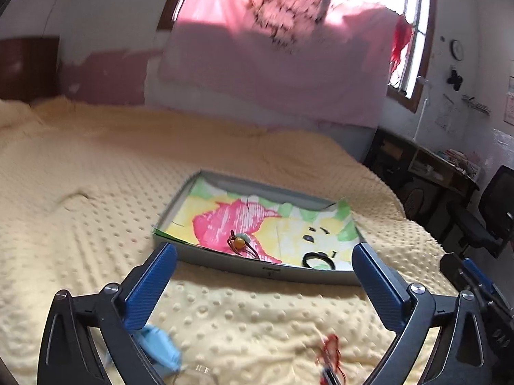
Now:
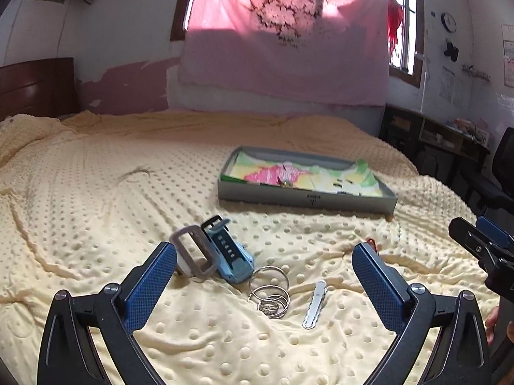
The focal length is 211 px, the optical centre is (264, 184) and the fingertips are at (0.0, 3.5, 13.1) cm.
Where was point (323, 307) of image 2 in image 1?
out of view
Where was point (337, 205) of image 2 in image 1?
[300, 279]
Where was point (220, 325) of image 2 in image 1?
out of view
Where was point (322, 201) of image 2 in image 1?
[281, 274]
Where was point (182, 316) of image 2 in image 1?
out of view
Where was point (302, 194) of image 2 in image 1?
[256, 265]
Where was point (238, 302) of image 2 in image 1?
out of view
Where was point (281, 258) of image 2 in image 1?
[212, 360]
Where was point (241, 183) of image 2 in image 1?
[179, 243]
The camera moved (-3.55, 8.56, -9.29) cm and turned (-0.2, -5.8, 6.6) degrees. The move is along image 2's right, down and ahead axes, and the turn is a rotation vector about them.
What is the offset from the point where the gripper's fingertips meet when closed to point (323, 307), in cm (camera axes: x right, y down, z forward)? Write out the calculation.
Match in image 1: out of view, so can't triangulate
Estimated depth ≈ 18.5 cm
Right of the camera ≈ 6.0 cm
Down from the camera ≈ 12.7 cm
From the fingertips = (right, down, depth) − fingertips = (6.0, 12.7, 18.5) − (0.0, 3.5, 13.1) = (6.0, 9.2, 5.4) cm
Between the fingers? no
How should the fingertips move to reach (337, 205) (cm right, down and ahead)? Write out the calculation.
Match in image 1: (300, 279)
Lens distortion: too large to triangulate
Estimated depth ≈ 35.5 cm
Right of the camera ≈ 12.7 cm
Down from the camera ≈ 3.6 cm
From the fingertips = (right, down, depth) − fingertips = (12.7, 3.6, 35.5) − (0.0, 3.5, 13.1) = (12.7, 0.1, 22.4) cm
Between the fingers? no
